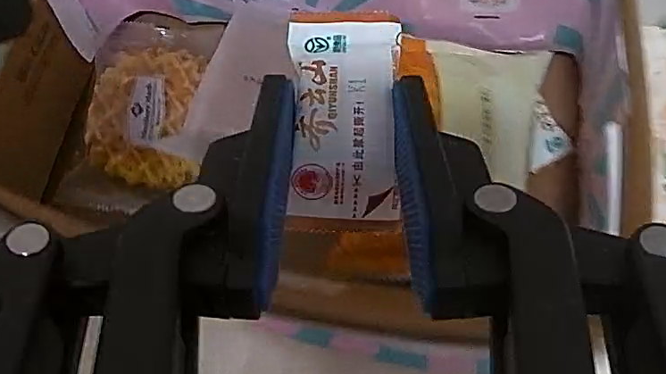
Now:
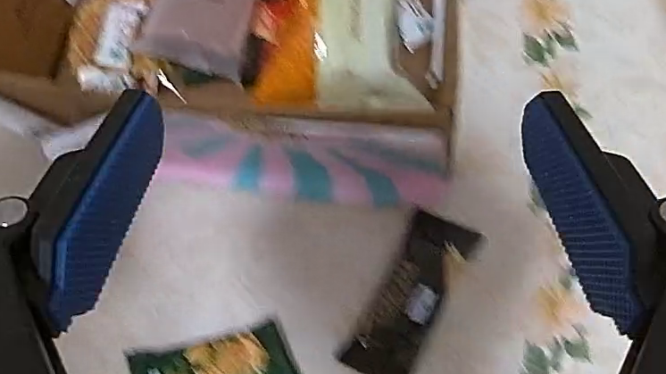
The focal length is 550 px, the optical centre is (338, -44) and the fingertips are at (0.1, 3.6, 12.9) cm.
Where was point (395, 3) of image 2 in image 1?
[531, 116]
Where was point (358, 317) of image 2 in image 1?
out of view
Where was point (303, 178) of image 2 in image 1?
[386, 334]
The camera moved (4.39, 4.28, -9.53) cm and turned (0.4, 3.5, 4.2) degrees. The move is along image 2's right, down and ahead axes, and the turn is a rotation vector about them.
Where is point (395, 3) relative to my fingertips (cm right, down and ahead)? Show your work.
Match in image 1: (531, 116)
Lens distortion: too large to triangulate
Depth ≈ 32.0 cm
Right of the camera = (x − centre x) × depth / focal length = (395 − 338) × 32.0 / 550 = 3.3 cm
Down from the camera = (y − centre y) × depth / focal length = (3 − (-44)) × 32.0 / 550 = 2.7 cm
From the fingertips = (right, down, depth) − fingertips = (3.3, 2.7, 32.0) − (0.1, 3.6, 12.9) = (3.2, -0.9, 19.1) cm
Would closing now pinch that exact spot? no
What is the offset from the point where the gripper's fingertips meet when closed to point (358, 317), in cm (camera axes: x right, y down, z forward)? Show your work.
Match in image 1: out of view, so can't triangulate
Depth ≈ 24.8 cm
Right of the camera ≈ 1.1 cm
Down from the camera ≈ 19.3 cm
From the fingertips = (right, down, depth) − fingertips = (1.1, 19.3, 24.8) − (0.1, 3.6, 12.9) = (1.0, 15.7, 11.9) cm
Would closing now pinch that exact spot? no
